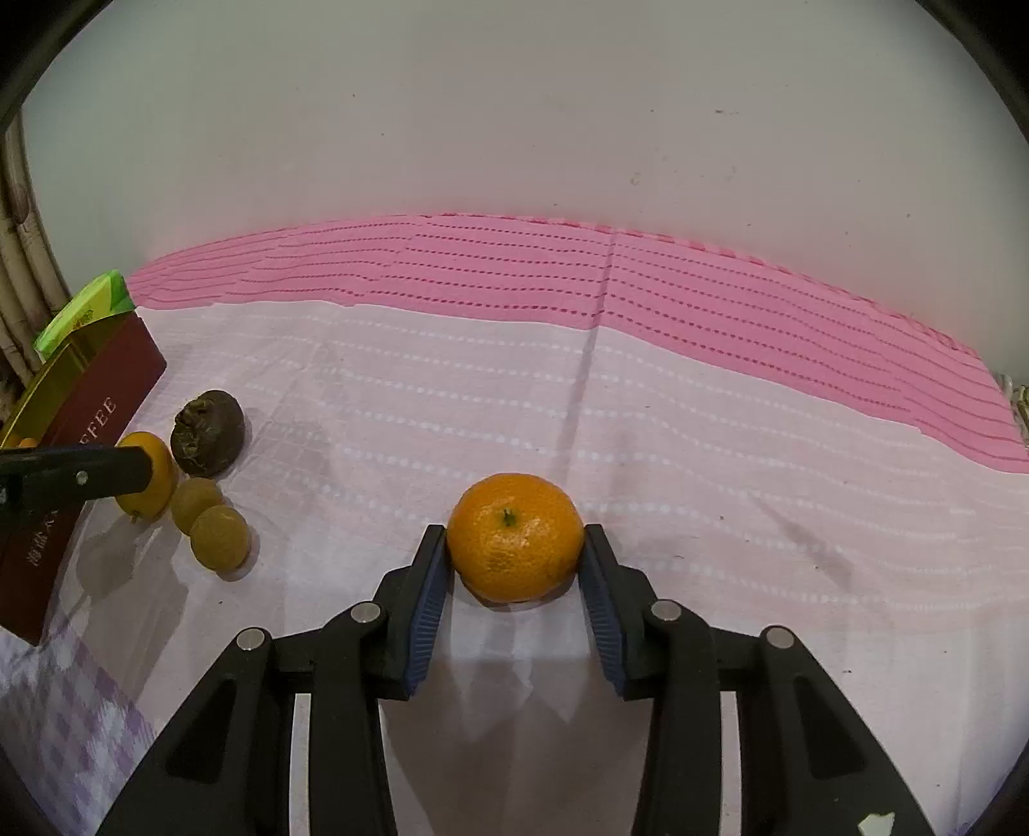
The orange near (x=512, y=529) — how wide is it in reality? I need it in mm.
37 millimeters
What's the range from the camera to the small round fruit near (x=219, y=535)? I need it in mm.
109 millimeters
